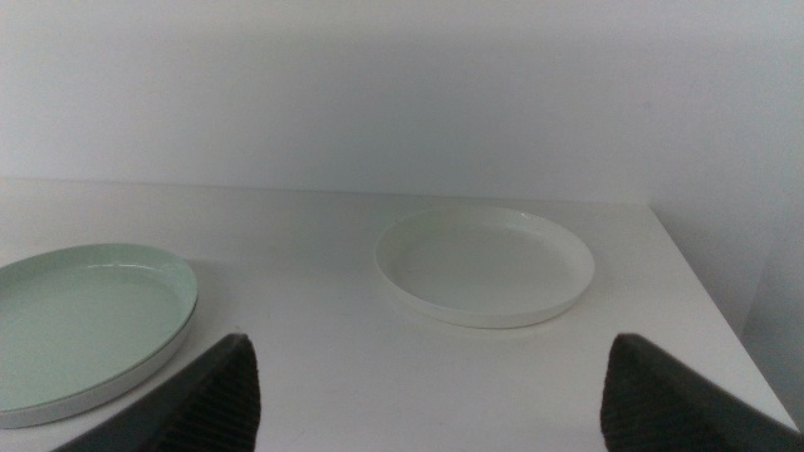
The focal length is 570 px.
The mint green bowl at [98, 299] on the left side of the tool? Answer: yes
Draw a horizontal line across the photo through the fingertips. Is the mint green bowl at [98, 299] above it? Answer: yes
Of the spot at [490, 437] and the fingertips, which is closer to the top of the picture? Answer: the fingertips
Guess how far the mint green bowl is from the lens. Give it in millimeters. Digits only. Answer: 441
